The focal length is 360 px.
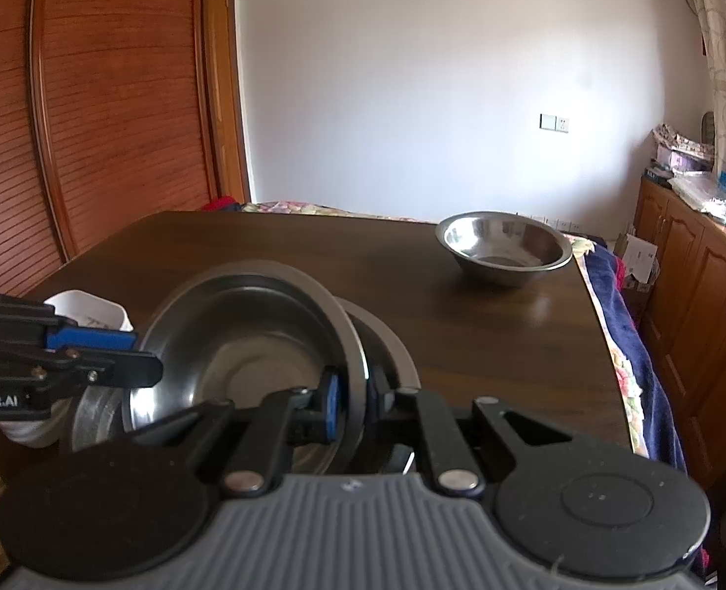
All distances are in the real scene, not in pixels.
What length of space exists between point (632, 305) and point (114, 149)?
2.180 metres

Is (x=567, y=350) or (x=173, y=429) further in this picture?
(x=567, y=350)

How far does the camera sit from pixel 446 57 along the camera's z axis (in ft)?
5.284

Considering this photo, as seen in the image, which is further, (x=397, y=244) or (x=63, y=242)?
(x=63, y=242)

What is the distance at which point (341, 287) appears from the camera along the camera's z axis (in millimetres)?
308

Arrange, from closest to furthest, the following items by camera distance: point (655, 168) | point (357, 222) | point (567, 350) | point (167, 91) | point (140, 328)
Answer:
point (140, 328) → point (567, 350) → point (357, 222) → point (167, 91) → point (655, 168)

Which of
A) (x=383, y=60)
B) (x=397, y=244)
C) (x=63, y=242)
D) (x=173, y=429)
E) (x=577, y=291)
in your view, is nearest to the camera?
(x=173, y=429)

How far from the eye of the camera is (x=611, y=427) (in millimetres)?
168

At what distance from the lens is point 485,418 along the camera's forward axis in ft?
0.251

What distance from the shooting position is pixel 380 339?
0.142m

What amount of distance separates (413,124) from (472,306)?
1.863m

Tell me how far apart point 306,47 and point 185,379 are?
7.400 ft

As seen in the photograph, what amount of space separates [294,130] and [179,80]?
1.150 metres

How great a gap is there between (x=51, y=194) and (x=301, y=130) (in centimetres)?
167.6

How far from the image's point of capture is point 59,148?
663 mm

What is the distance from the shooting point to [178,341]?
0.156m

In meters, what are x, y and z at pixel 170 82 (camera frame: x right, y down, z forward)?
(-0.666, -0.739, 0.984)

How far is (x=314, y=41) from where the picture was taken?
5.820 ft

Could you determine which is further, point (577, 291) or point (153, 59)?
point (153, 59)

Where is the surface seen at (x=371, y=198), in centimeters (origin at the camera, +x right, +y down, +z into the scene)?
(5.1, -58.8, 217.6)

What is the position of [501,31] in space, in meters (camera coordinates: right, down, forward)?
(0.728, -1.361, 1.431)

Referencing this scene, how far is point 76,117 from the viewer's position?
68.7cm

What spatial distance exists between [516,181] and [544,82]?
589 mm
